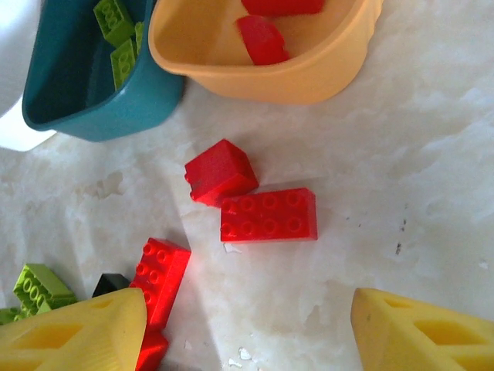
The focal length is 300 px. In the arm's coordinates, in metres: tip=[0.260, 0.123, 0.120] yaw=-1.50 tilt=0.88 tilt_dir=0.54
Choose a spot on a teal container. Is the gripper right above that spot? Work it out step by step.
Teal container: pixel (72, 100)
Going straight down, the gripper lands at: (334, 293)
Error right in the image: about -0.261 m
Error up in the image: about 0.202 m
Image right, in the arm's axes = (cos(yaw), sin(yaw)) = (cos(-1.50), sin(-1.50)) = (0.071, -0.997)
Image up, in the arm's axes = (-sin(yaw), cos(yaw)) = (0.997, 0.071)
Move = error right * image right + error up * image up = -0.261 * (0.071, -0.997) + 0.202 * (0.997, 0.071) = (0.183, 0.275) m
New position = tip + move = (0.260, 0.123) + (0.183, 0.275) = (0.443, 0.398) m
Distance to move = sqrt(0.183^2 + 0.275^2) = 0.330 m
Lined up (within 0.02 m)? 0.330 >= 0.02, so no
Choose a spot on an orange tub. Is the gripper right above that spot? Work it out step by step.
Orange tub: pixel (196, 42)
Going straight down, the gripper lands at: (334, 293)
Error right in the image: about -0.093 m
Error up in the image: about 0.207 m
Image right, in the arm's axes = (cos(yaw), sin(yaw)) = (cos(-1.50), sin(-1.50)) = (0.071, -0.997)
Image up, in the arm's axes = (-sin(yaw), cos(yaw)) = (0.997, 0.071)
Move = error right * image right + error up * image up = -0.093 * (0.071, -0.997) + 0.207 * (0.997, 0.071) = (0.200, 0.107) m
New position = tip + move = (0.260, 0.123) + (0.200, 0.107) = (0.460, 0.230) m
Distance to move = sqrt(0.200^2 + 0.107^2) = 0.227 m
Lined up (within 0.02 m)? 0.227 >= 0.02, so no
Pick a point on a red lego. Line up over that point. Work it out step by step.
Red lego: pixel (280, 216)
Going straight down, the gripper lands at: (334, 293)
Error right in the image: about -0.024 m
Error up in the image: about 0.047 m
Image right, in the arm's axes = (cos(yaw), sin(yaw)) = (cos(-1.50), sin(-1.50)) = (0.071, -0.997)
Image up, in the arm's axes = (-sin(yaw), cos(yaw)) = (0.997, 0.071)
Move = error right * image right + error up * image up = -0.024 * (0.071, -0.997) + 0.047 * (0.997, 0.071) = (0.045, 0.027) m
New position = tip + move = (0.260, 0.123) + (0.045, 0.027) = (0.305, 0.150) m
Distance to move = sqrt(0.045^2 + 0.027^2) = 0.052 m
Lined up already (within 0.02 m)? 0.052 >= 0.02, so no
